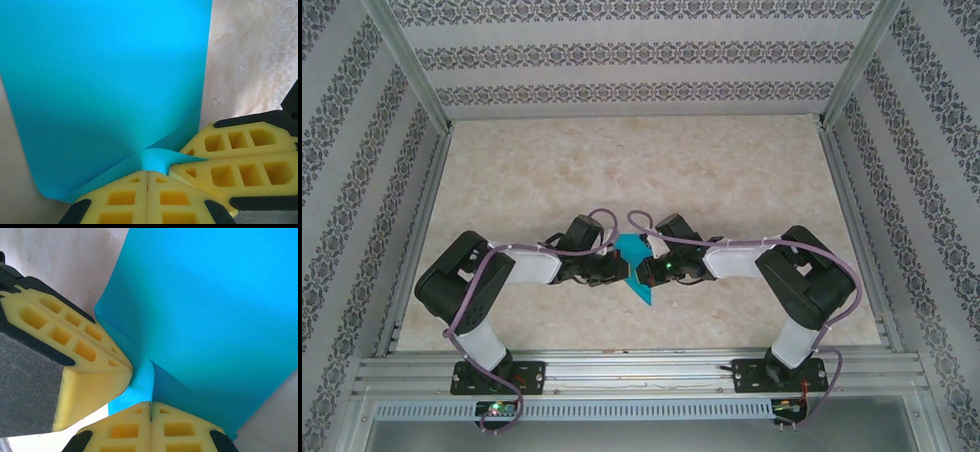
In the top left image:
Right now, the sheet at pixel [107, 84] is 2 inches from the gripper tips.
